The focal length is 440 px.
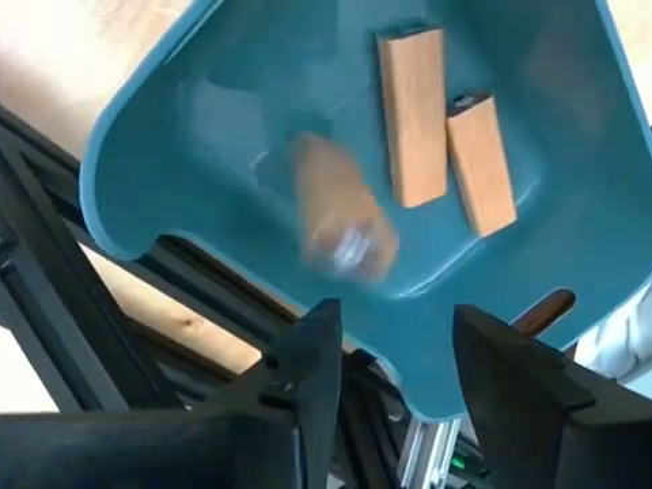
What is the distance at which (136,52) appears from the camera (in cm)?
16.7

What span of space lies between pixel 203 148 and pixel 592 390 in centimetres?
16.2

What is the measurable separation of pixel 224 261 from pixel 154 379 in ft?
0.166

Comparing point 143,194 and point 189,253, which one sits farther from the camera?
point 189,253

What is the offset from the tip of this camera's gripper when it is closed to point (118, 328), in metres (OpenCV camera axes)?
(-0.078, 0.004, 0.023)

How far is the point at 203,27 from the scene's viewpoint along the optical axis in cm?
16.2

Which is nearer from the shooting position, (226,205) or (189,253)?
(226,205)

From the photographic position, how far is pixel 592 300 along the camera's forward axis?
19.5 cm

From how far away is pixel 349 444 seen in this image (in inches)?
8.63

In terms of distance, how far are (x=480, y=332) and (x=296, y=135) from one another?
136mm

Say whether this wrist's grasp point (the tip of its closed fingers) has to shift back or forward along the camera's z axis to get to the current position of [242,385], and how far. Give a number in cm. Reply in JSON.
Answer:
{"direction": "back", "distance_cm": 4.3}

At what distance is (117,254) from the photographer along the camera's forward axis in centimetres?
12.8

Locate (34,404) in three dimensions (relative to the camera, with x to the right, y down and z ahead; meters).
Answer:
(-0.165, 0.091, 0.260)

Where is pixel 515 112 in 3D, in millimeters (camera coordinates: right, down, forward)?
(90, -63, 203)

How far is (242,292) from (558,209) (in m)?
0.168

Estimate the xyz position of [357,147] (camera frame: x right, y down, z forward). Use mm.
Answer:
(15, -45, 205)

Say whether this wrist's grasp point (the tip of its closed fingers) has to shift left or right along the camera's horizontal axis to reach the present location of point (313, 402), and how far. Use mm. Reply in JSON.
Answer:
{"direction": "left", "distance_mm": 21}

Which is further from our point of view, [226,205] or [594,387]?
[226,205]

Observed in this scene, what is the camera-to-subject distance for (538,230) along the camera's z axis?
0.742ft

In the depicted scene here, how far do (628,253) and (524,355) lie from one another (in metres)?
0.154

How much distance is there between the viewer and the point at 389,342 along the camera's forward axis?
8.73 inches

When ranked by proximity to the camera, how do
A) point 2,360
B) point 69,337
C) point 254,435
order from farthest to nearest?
1. point 2,360
2. point 69,337
3. point 254,435

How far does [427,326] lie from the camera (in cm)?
23.4

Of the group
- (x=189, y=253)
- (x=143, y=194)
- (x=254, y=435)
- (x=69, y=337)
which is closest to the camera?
(x=254, y=435)

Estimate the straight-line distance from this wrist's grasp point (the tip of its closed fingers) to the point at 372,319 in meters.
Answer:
0.121

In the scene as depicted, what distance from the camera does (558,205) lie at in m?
0.219

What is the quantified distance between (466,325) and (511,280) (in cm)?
15.2
